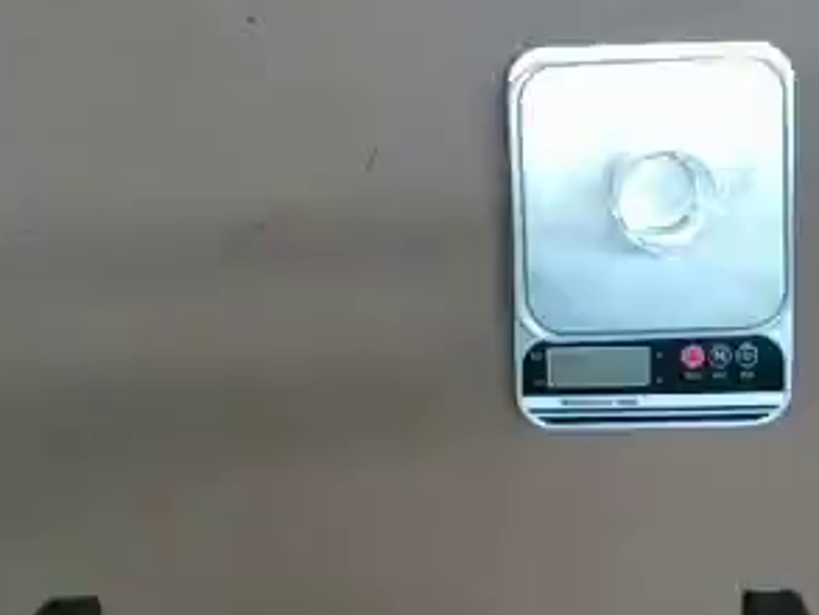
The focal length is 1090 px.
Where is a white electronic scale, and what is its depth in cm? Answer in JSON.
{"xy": [607, 289], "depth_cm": 56.1}
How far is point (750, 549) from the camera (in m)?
0.601
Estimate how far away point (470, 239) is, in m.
0.589
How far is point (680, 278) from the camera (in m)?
0.558
